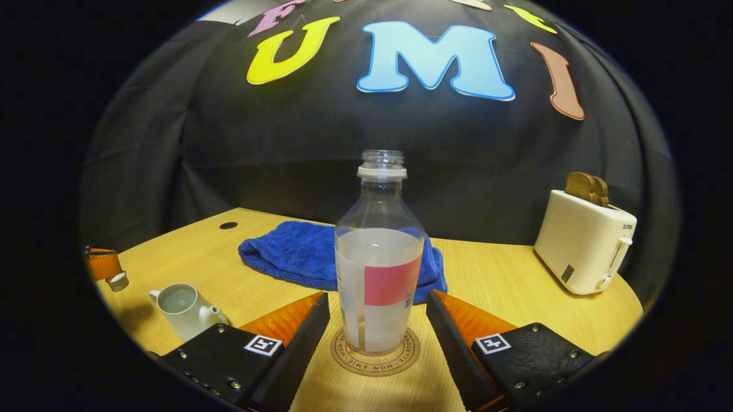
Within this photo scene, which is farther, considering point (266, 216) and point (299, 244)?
point (266, 216)

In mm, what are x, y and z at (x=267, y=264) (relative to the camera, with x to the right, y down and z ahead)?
(-156, 102, 275)

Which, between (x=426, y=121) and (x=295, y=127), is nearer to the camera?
(x=426, y=121)

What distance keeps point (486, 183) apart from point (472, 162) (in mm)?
58

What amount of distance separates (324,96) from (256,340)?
1.698 feet

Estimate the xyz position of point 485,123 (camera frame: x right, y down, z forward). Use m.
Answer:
(0.239, -0.194, 0.324)

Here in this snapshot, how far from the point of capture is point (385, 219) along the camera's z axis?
11.2 cm

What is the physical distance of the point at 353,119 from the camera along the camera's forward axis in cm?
41.2

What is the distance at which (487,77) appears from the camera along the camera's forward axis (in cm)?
28.8

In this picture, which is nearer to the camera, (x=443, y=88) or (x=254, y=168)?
(x=443, y=88)

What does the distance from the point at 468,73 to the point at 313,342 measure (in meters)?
0.53

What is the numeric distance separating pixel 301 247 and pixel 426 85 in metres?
0.43

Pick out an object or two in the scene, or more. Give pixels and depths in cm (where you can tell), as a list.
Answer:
- water bottle (380, 274)
- coaster (375, 358): 12.6 cm

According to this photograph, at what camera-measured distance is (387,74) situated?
35.6cm

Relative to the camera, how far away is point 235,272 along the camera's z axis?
0.867 ft

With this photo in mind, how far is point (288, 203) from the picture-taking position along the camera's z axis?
543 mm

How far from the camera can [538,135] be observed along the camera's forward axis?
0.28 metres

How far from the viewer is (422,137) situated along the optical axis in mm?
378
